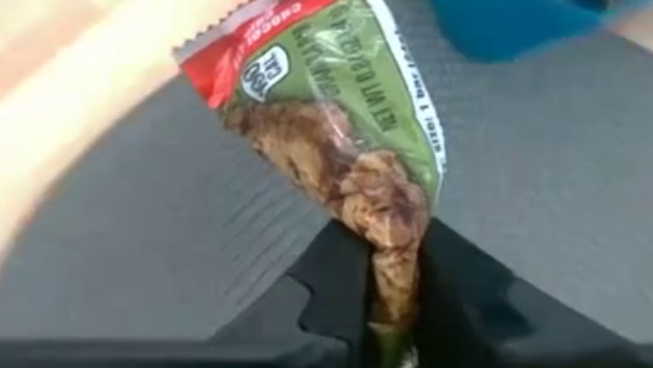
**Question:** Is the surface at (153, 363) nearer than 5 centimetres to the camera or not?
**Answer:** yep

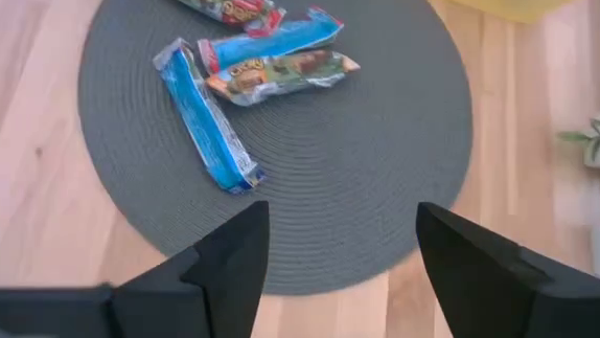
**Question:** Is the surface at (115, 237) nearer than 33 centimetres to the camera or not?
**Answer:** yep

